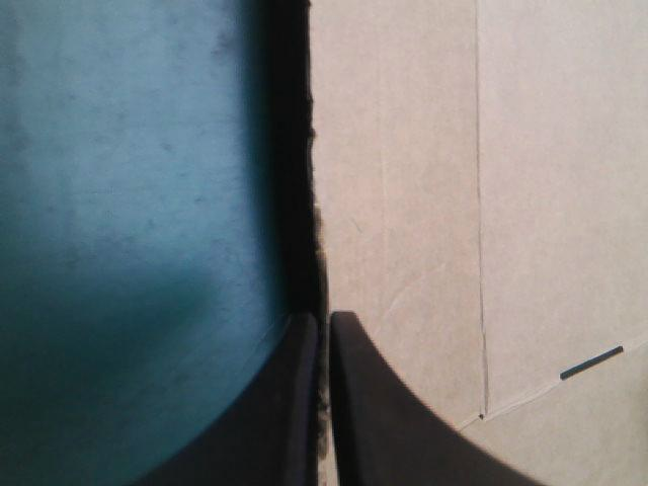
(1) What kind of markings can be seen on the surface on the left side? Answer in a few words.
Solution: Faint scratches and dark smudges
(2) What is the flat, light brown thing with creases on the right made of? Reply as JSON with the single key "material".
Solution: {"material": "cardboard"}
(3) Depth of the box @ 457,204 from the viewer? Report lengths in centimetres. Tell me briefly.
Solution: Roughly 22.1cm from the viewpoint.
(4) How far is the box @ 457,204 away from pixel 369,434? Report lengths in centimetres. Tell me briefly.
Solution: About 16.5cm apart.
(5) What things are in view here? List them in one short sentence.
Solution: There is a blue-green surface, some creased cardboard and two dark gripper fingers.
